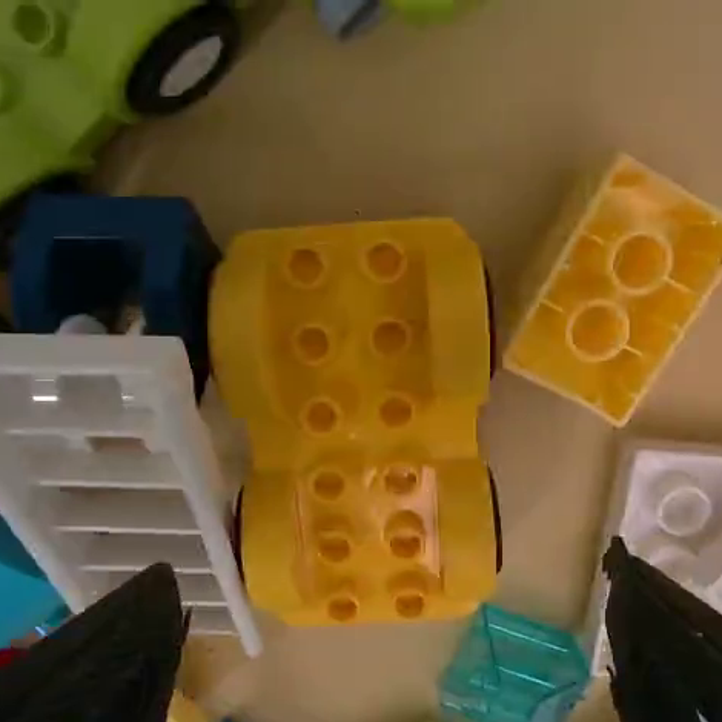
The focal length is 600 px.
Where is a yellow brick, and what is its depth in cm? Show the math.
Position in the image: (625, 291)
Edges: (559, 392), (685, 191)
Span in the image = sqrt((685 - 559)**2 + (392 - 191)**2) = 237 px
Real span ~ 4.7 cm
Distance = focal length * real span / span in the image = 600 * 4.7 / 237 = 11.9 cm
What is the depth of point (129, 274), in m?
0.12
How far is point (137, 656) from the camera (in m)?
0.08
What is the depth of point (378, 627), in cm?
17.2
